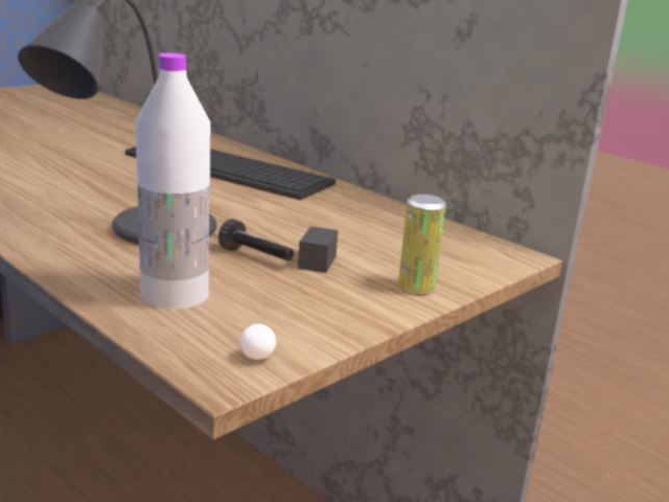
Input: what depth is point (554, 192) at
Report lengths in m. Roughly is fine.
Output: about 1.2 m
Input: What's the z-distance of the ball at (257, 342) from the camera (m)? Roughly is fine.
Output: about 0.9 m
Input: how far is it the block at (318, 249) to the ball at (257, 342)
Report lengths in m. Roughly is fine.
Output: about 0.3 m
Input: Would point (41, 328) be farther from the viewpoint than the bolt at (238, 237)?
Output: yep
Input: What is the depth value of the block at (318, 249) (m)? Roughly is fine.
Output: about 1.1 m
